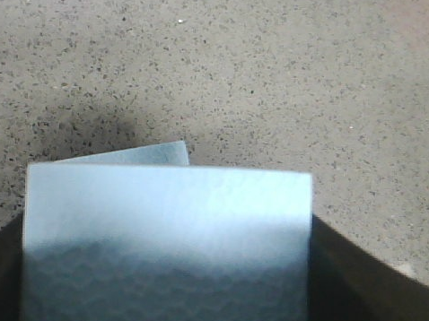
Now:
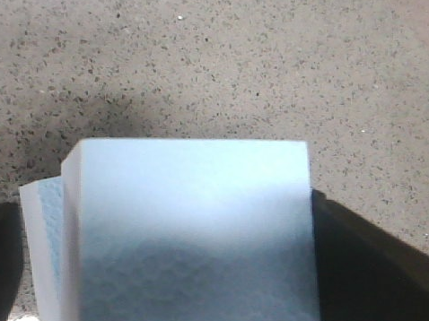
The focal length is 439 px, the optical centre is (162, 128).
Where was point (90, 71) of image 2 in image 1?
[98, 69]
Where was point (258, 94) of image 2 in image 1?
[252, 92]
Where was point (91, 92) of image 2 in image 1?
[99, 88]
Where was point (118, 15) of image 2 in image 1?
[123, 19]
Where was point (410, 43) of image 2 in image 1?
[396, 46]
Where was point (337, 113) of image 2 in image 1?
[327, 110]
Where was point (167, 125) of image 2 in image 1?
[168, 119]
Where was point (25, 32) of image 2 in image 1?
[40, 34]
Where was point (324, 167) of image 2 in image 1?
[314, 160]
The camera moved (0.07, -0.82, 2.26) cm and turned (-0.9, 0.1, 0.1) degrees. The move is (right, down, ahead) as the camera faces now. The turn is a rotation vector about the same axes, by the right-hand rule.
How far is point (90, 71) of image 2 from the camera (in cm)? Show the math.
Same point in image 1: (98, 69)
Lens distortion: small
With the camera's turn undone = (98, 69) rotated by (0.9, -0.1, -0.1) degrees = (97, 62)
Shift in y = 62 - 71 = -9 px, too small to triangulate
Estimated depth ≈ 23.2 cm
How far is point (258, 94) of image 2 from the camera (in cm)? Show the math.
Same point in image 1: (252, 92)
Lens distortion: small
With the camera's turn undone = (252, 92) rotated by (0.9, -0.1, -0.1) degrees = (251, 85)
Shift in y = 85 - 94 = -9 px, too small to triangulate
Estimated depth ≈ 27.1 cm
